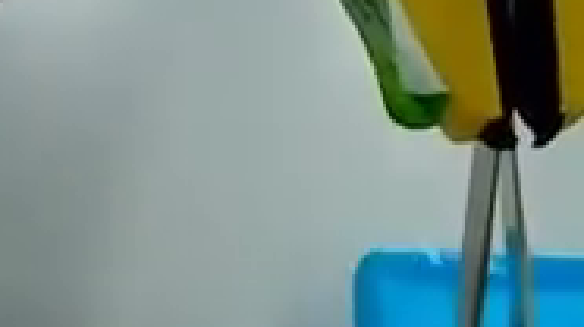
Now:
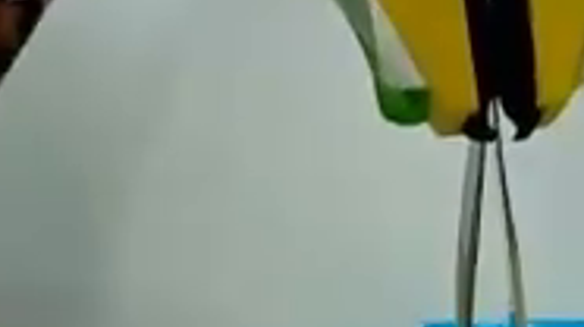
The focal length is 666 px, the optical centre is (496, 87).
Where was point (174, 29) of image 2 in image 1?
out of view
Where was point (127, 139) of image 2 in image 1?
[85, 98]
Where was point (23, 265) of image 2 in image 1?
out of view
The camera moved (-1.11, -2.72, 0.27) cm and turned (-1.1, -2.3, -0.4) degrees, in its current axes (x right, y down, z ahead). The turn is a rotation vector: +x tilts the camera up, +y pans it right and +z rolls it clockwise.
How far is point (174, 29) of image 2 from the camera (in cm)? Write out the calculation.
Same point in image 1: out of view, so can't triangulate
Depth ≈ 36.4 cm
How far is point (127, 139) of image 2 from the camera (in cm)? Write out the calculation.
Same point in image 1: (85, 98)
Lens distortion: too large to triangulate
Depth ≈ 28.8 cm
